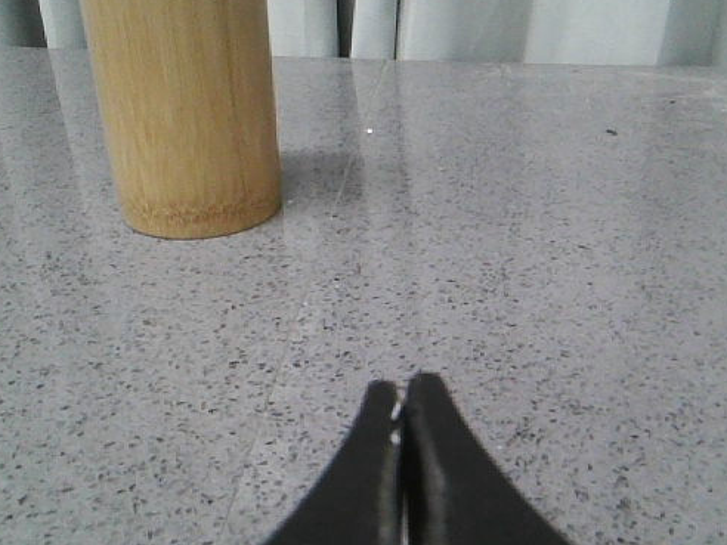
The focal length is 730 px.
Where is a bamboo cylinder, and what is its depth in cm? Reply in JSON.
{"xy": [182, 80], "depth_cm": 30.4}
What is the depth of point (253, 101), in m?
0.325
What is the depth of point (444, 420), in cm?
9.7
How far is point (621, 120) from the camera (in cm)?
51.5
